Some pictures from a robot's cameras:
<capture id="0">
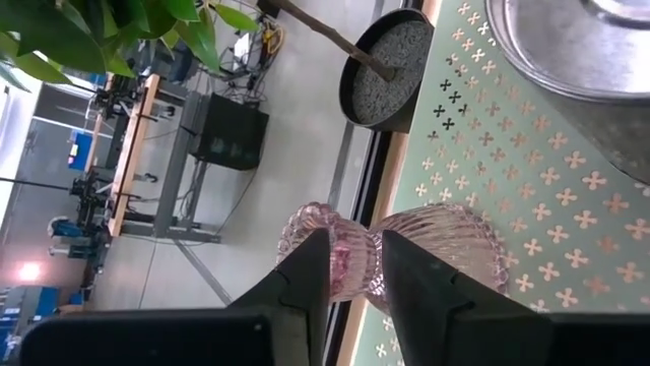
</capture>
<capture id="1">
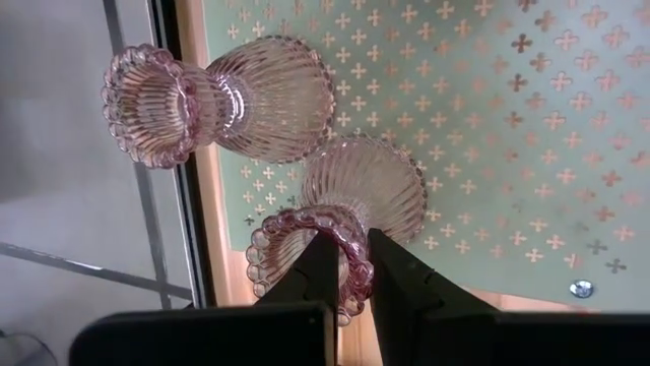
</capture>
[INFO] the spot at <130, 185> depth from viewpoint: 160cm
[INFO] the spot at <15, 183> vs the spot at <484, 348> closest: the spot at <484, 348>
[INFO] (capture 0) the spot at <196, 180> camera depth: 263cm
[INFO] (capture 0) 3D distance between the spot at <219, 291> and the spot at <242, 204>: 63cm
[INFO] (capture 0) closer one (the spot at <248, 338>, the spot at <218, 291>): the spot at <248, 338>
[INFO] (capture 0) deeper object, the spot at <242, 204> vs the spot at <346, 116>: the spot at <242, 204>
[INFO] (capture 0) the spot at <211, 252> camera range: 261cm
